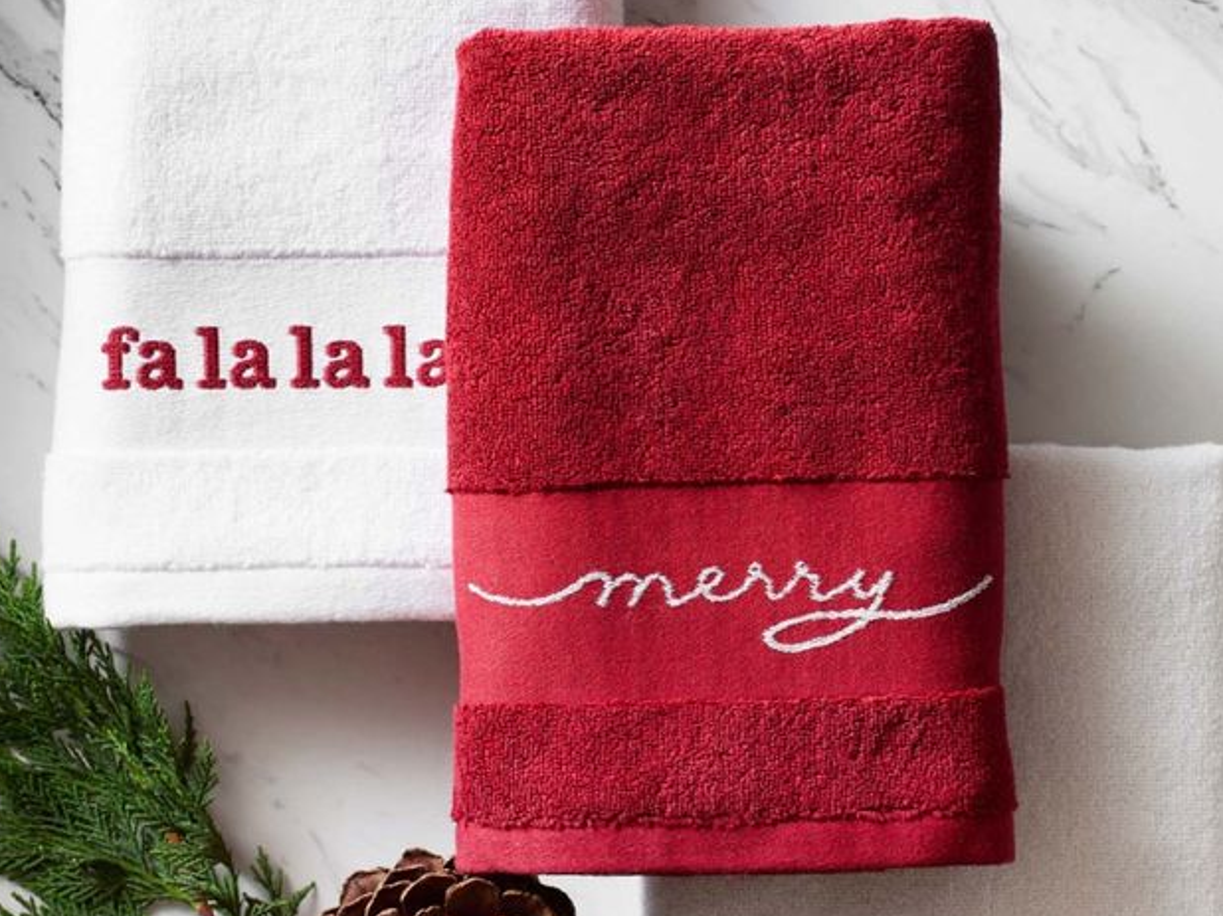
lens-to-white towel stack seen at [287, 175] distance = 729 mm
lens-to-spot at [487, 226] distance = 692 mm
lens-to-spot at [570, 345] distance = 689 mm
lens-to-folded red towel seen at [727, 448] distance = 689 mm
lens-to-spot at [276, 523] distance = 727 mm
